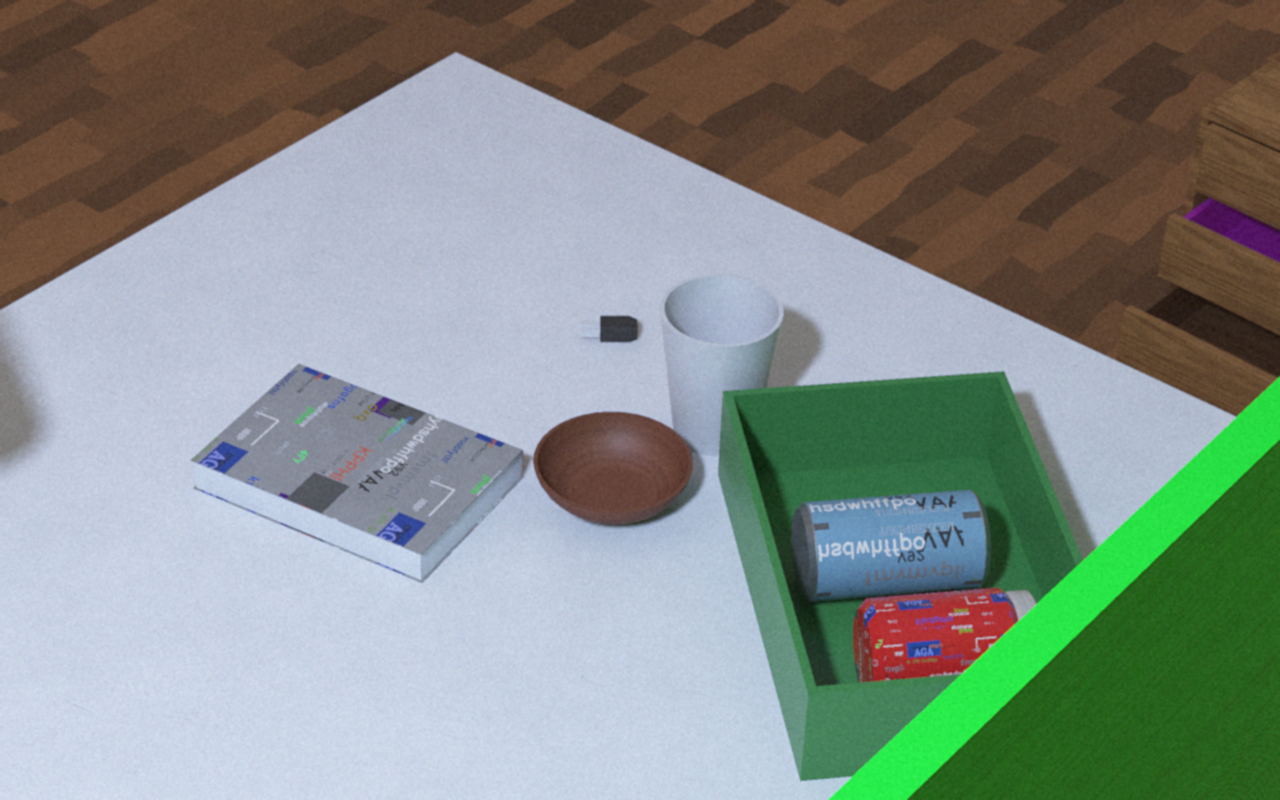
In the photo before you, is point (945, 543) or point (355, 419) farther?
point (355, 419)

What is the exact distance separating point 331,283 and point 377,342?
85 mm

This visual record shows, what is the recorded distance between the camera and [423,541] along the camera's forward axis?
1.81m

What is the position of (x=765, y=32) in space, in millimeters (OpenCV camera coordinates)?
(192, -562, 4148)

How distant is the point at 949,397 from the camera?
189.4 cm

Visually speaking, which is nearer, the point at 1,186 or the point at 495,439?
the point at 495,439

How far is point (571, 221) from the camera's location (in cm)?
215.9

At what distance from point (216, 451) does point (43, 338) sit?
0.22 meters

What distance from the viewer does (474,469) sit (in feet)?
6.14

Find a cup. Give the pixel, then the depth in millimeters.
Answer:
[709,365], 1868 millimeters

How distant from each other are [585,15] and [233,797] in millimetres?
2656

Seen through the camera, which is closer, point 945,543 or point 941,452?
point 945,543

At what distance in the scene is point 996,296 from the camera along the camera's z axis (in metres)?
3.62

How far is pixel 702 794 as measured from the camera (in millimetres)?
1670

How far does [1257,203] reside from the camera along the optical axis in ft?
10.04

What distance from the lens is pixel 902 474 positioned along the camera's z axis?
1916 mm

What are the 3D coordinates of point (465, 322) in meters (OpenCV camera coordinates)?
(-0.132, -0.059, 2.048)

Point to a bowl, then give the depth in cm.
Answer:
(613, 466), 191.2 cm

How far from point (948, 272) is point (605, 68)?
2.268 feet
